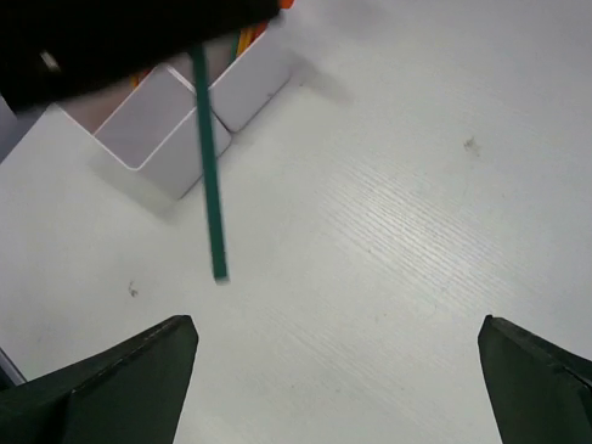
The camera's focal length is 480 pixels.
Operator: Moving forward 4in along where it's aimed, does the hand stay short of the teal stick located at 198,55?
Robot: no
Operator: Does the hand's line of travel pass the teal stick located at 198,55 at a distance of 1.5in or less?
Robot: no
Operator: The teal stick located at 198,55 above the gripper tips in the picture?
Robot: yes
